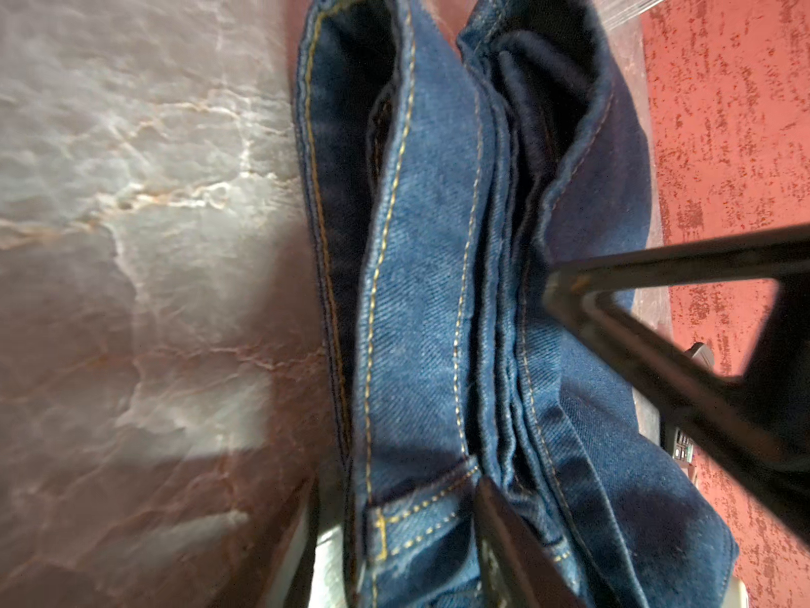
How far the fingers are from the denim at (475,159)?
It's 0.093 meters.
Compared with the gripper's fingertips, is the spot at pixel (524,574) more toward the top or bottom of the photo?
The spot at pixel (524,574) is closer to the bottom edge than the gripper's fingertips.
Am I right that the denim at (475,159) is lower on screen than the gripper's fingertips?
No.
